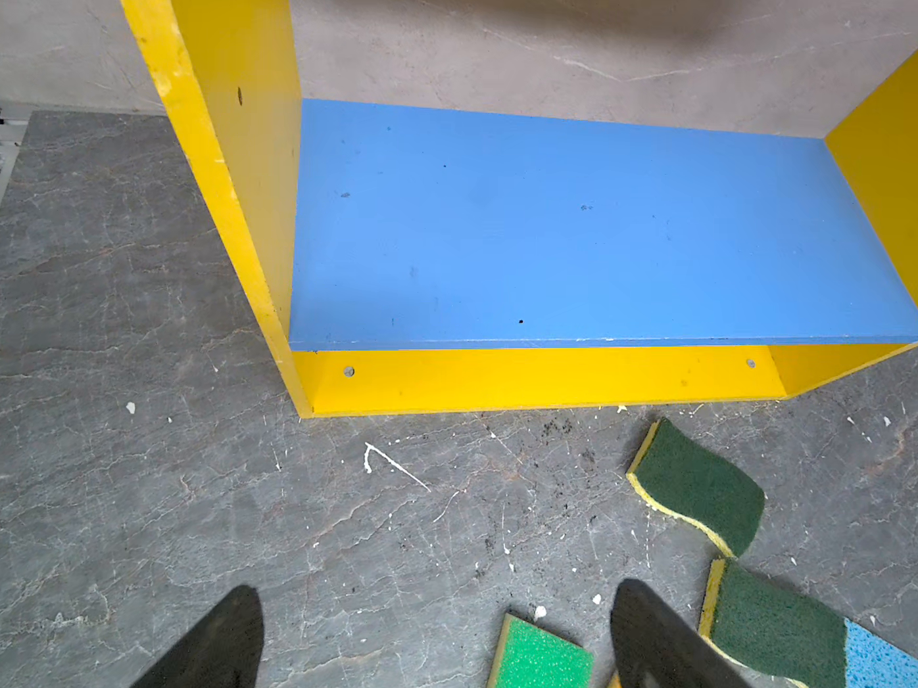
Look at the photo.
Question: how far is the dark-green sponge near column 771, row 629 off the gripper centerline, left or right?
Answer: From here, 27.5cm right.

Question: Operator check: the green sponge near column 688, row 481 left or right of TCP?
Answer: right

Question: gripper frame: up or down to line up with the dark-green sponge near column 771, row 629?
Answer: It's down.

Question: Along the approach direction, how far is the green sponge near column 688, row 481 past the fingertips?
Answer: Estimated 24.8cm.

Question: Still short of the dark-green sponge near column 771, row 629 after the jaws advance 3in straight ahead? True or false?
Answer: true

